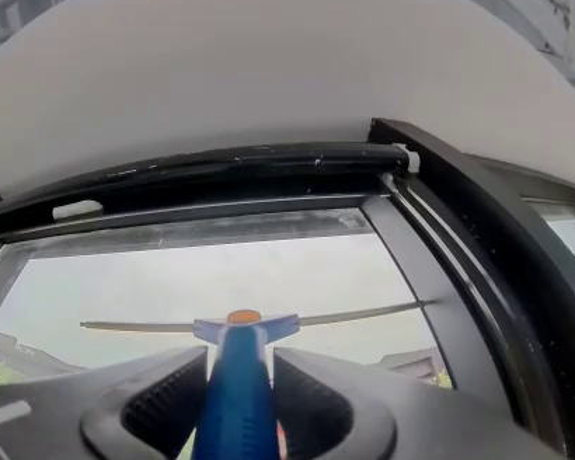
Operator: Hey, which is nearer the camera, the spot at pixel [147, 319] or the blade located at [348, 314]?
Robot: The spot at pixel [147, 319]
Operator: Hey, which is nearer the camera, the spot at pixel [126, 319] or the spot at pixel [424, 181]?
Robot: The spot at pixel [126, 319]
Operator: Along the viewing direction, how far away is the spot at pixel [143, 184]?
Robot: About 19.4 cm
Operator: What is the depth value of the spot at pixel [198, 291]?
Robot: About 20.6 cm
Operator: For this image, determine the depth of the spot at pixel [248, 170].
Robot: About 21.5 cm
